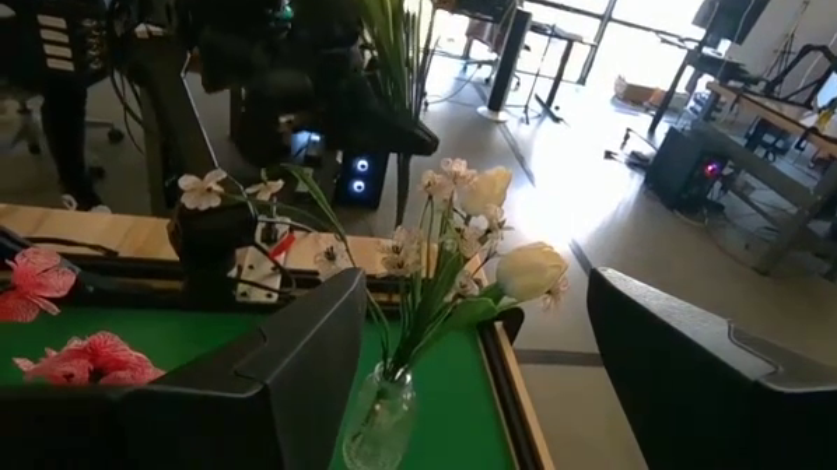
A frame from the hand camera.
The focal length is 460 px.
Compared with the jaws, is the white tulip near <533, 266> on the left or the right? I'd say right.
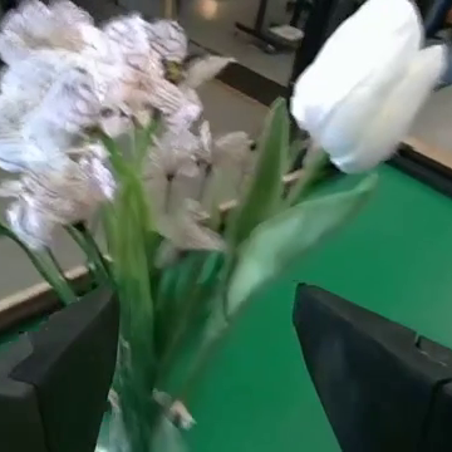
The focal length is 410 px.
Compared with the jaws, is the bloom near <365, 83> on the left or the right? I'd say right.
